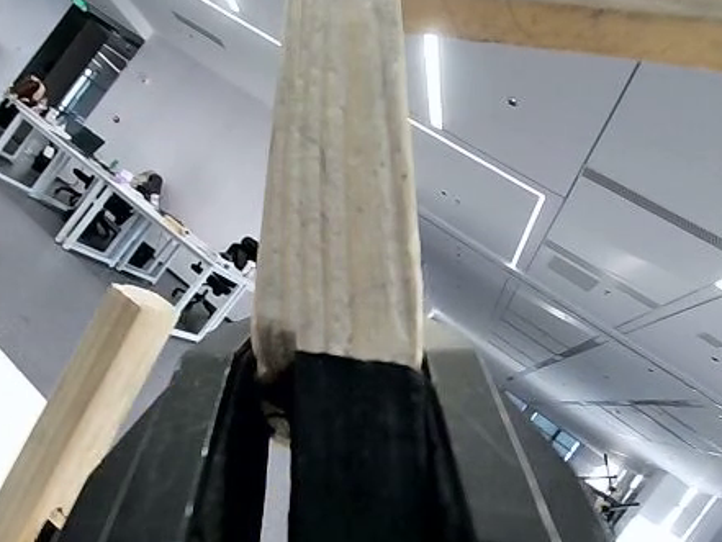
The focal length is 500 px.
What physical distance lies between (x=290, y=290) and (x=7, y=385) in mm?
573

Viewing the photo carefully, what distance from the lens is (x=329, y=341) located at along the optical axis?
7.2cm

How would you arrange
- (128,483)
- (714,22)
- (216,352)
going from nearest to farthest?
(128,483)
(216,352)
(714,22)

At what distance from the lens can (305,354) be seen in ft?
0.232

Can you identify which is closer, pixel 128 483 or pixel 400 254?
pixel 128 483

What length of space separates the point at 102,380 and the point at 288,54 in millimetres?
157

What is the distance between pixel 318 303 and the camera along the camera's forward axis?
7.5 cm

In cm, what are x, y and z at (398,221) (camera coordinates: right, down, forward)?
(0.6, -0.8, 8.2)

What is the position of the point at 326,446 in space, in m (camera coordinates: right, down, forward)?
(-0.005, 0.023, 0.064)

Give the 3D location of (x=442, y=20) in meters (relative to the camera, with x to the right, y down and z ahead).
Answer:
(0.021, -0.066, 0.137)

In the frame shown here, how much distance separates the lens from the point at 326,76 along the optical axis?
0.308 feet

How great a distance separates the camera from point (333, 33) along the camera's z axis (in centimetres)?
9.6

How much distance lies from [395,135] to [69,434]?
0.588ft

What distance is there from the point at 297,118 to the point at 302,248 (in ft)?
0.087

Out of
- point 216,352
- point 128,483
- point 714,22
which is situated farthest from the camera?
point 714,22

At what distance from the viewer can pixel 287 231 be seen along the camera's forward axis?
80mm

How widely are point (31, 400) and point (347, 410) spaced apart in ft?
1.885

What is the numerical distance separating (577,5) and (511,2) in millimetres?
16

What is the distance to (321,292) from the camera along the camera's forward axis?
0.076 m

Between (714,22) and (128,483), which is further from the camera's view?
(714,22)

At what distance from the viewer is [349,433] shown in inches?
2.54

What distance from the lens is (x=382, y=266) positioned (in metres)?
0.078
